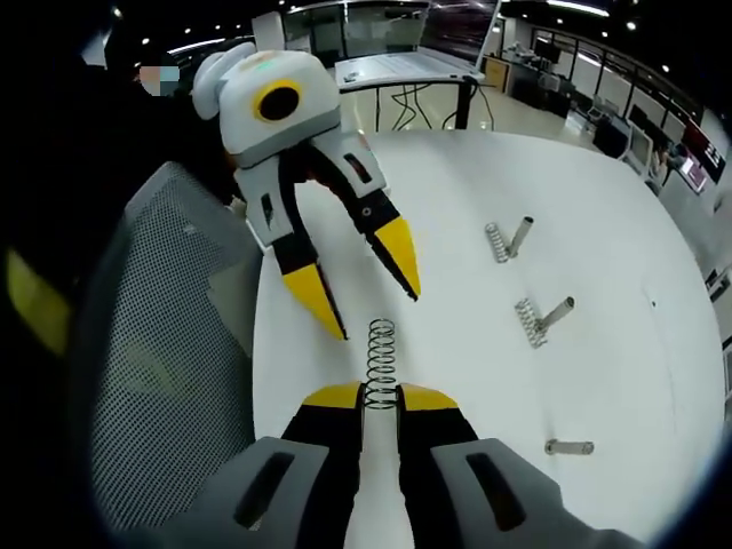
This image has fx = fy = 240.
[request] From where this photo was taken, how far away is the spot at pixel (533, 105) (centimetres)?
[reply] ~298.4 centimeters
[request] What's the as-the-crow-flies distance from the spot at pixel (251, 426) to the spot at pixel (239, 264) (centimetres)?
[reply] ~18.9 centimeters
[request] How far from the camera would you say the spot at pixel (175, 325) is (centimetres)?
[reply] ~16.3 centimeters
